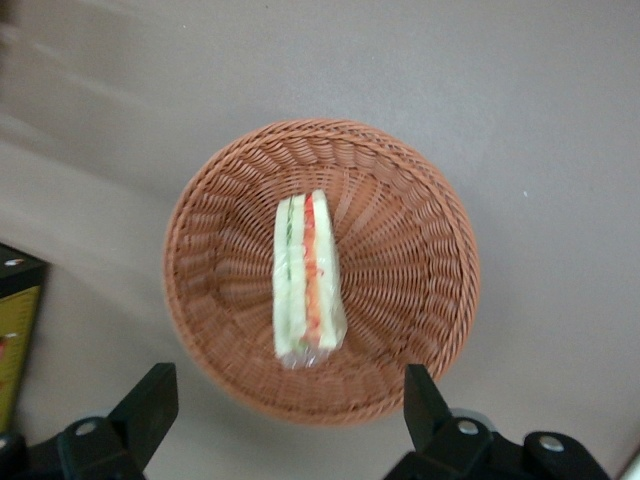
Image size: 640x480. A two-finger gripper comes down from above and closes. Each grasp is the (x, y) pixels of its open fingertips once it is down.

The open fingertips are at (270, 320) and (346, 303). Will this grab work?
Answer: Yes

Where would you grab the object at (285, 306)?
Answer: [[262, 310], [351, 292]]

